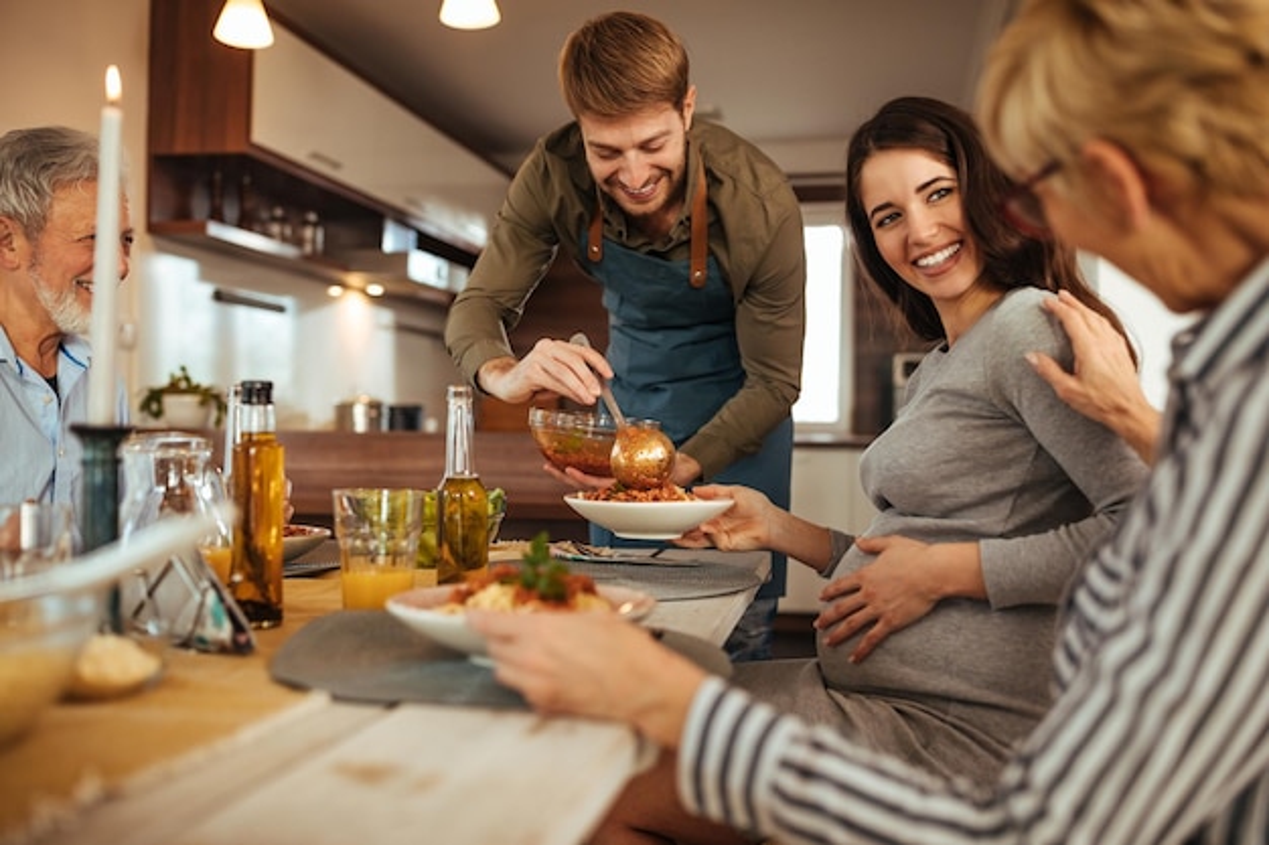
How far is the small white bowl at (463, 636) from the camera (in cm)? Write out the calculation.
Edge pixels: (385, 609), (653, 609)
Physical size ≈ 22.0 cm
Size in the image = 653 − 385 = 268 px
Focal length ≈ 1190 px
Depth = focal length × physical size / size in the image = 1190 × 22.0 / 268 = 97.7 cm
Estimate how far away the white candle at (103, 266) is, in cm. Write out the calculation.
Edge pixels: (114, 66), (101, 425)
Physical size ≈ 27.7 cm
Size in the image = √((114 − 101)² + (425 − 66)²) = 359 px
Depth = focal length × physical size / size in the image = 1190 × 27.7 / 359 = 91.8 cm
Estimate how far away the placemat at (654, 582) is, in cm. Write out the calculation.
Edge pixels: (574, 571), (763, 571)
Physical size ≈ 24.5 cm
Size in the image = 763 − 574 = 189 px
Depth = focal length × physical size / size in the image = 1190 × 24.5 / 189 = 154.3 cm
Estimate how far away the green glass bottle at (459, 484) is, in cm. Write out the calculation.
Edge pixels: (462, 386), (460, 582)
Physical size ≈ 23.2 cm
Size in the image = √((462 − 460)² + (582 − 386)²) = 196 px
Depth = focal length × physical size / size in the image = 1190 × 23.2 / 196 = 140.9 cm
